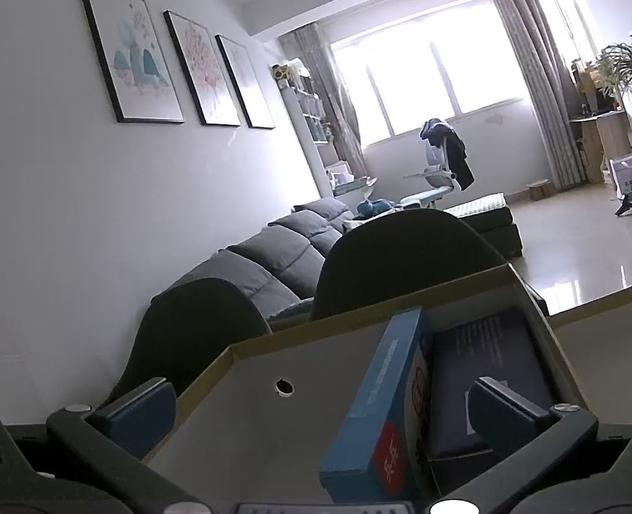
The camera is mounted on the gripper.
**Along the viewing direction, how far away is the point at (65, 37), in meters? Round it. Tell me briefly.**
1.3 meters or so.

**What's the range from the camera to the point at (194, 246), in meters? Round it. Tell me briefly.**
1.8 meters or so.

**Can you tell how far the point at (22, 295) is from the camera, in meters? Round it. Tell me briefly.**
Estimated at 0.9 meters.

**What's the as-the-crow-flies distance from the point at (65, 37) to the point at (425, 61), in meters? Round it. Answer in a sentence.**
I get 3.7 meters.

